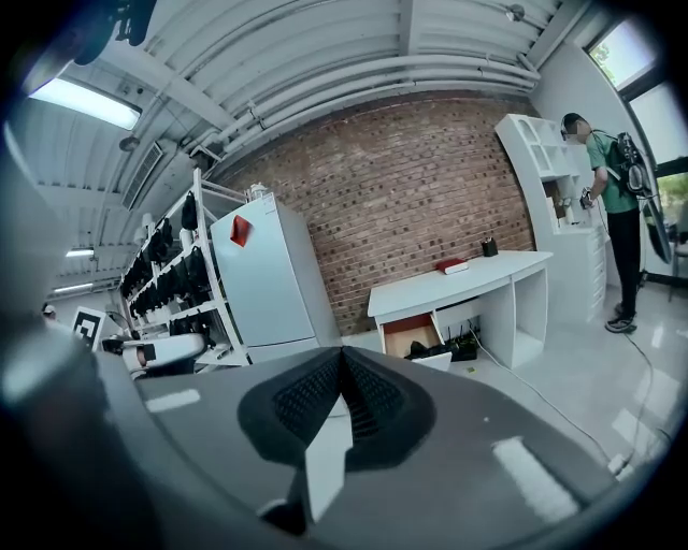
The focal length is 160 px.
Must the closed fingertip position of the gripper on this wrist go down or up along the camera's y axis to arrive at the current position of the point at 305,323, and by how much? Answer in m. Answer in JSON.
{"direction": "down", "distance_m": 0.264}

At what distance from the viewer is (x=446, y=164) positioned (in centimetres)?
117.7

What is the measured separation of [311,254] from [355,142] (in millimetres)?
1117

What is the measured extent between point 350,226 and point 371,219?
183 mm

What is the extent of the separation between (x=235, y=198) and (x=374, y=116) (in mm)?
1549

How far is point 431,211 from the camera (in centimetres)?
124.7

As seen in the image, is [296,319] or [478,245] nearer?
[296,319]

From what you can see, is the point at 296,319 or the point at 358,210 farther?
the point at 358,210

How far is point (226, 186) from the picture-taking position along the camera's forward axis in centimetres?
157.1

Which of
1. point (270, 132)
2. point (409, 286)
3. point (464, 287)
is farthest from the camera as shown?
point (270, 132)

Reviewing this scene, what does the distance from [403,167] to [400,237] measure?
0.637 meters

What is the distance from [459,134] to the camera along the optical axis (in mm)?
1109

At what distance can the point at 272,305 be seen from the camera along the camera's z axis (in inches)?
34.04

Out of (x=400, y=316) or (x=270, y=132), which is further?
(x=270, y=132)

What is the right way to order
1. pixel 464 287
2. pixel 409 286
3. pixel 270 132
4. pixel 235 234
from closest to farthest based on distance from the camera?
1. pixel 464 287
2. pixel 235 234
3. pixel 409 286
4. pixel 270 132

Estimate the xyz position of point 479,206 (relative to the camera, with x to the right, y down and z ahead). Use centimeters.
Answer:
(121.3, -53.2, 115.8)

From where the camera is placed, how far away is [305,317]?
0.848m

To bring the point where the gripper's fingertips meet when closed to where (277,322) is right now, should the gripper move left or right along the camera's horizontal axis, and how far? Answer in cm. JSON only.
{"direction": "left", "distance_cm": 37.7}

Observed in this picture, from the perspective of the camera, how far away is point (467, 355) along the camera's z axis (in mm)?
1026

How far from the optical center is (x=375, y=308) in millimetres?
887

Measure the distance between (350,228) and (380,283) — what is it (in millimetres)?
536

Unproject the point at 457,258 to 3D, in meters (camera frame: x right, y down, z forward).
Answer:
(0.977, -0.067, 1.241)

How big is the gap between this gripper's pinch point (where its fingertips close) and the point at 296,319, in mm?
828

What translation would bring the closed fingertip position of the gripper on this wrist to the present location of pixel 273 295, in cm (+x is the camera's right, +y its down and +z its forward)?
(-38.9, 11.4, 75.2)

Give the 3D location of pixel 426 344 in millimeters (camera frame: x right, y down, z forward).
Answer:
(445, 427, 780)

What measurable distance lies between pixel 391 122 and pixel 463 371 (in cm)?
221.9

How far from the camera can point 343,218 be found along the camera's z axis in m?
1.382
